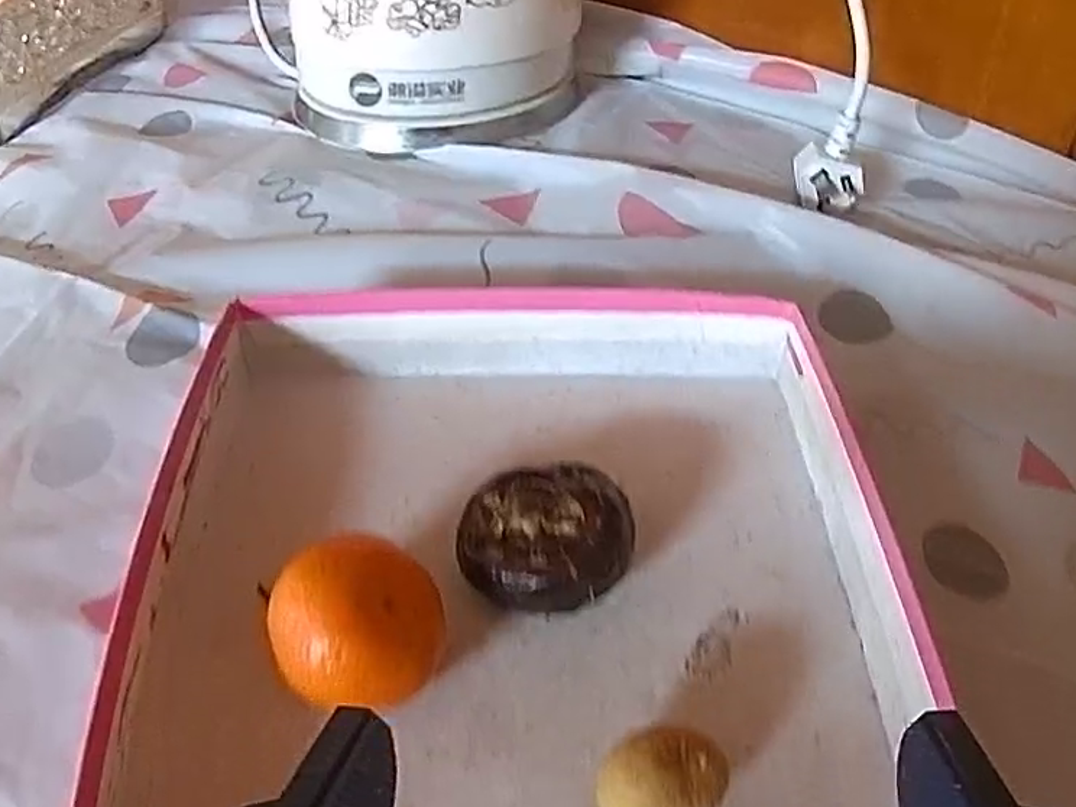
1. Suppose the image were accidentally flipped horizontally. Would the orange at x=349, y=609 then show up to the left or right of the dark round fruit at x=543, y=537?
right
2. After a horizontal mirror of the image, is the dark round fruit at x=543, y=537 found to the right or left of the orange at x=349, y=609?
left
